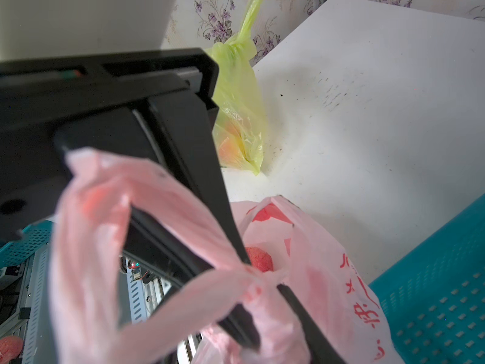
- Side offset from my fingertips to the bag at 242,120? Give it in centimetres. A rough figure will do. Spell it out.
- right: three centimetres
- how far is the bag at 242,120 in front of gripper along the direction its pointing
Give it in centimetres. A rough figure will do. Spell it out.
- thirty-two centimetres
